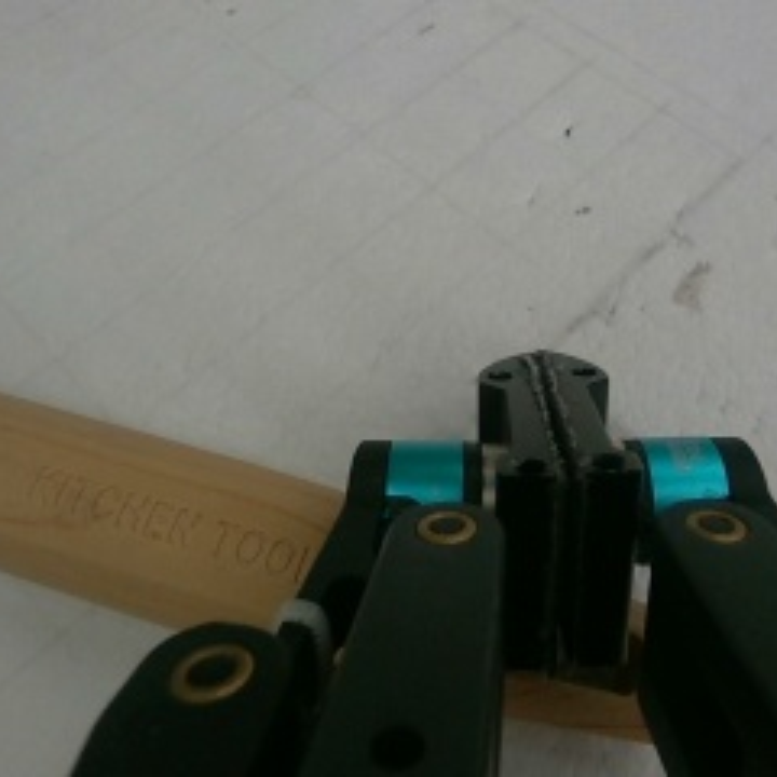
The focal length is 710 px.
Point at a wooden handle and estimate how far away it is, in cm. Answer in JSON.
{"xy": [173, 532], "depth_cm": 8.9}
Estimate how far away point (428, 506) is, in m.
0.07
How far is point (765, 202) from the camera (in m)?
0.14
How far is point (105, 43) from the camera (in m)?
0.15
